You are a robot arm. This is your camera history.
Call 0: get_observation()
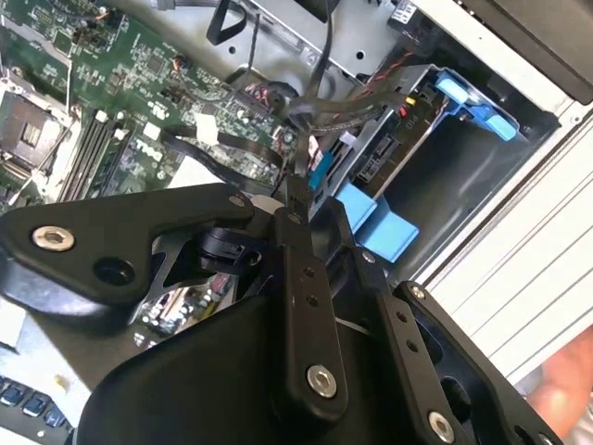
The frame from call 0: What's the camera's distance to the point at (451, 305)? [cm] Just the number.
41.2
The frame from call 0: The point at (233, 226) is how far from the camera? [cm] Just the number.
10.6
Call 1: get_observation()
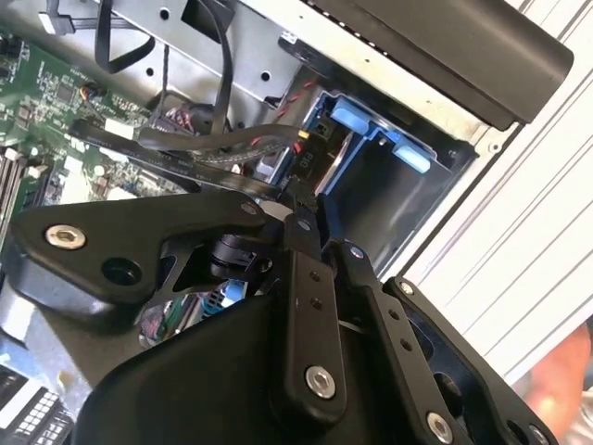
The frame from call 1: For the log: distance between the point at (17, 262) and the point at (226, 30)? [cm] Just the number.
17.0
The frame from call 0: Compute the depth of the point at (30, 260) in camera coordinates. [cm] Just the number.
6.1
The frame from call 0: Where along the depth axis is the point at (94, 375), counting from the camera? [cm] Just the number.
6.1
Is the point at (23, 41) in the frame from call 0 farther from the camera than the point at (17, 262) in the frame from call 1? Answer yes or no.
Yes
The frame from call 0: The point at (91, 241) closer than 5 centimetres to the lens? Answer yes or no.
No
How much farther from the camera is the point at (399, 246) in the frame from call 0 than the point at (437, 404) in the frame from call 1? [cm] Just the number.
14.6
